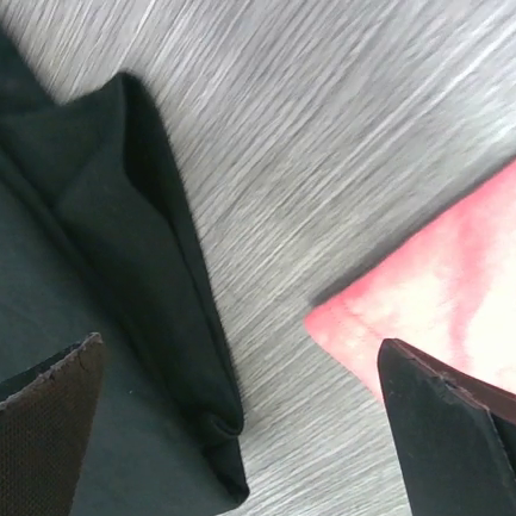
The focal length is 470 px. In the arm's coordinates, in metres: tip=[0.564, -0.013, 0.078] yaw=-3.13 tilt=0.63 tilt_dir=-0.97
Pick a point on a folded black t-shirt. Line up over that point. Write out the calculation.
Folded black t-shirt: pixel (17, 274)
Going straight down, the gripper lands at: (298, 285)
Error right in the image ≈ -0.104 m
Error up in the image ≈ 0.008 m
Image right, in the arm's axes = (cos(yaw), sin(yaw)) = (cos(-3.13), sin(-3.13)) = (-1.000, -0.012)
Image up, in the arm's axes = (-sin(yaw), cos(yaw)) = (0.012, -1.000)
Move = error right × image right + error up × image up = -0.104 × (-1.000, -0.012) + 0.008 × (0.012, -1.000) = (0.104, -0.007) m
Goal = tip + move = (0.564, -0.013) + (0.104, -0.007) = (0.668, -0.020) m
Length of the move = √(0.104² + (-0.007)²) = 0.104 m
Lined up before moving (within 0.02 m)? 0.104 ≥ 0.02, so no
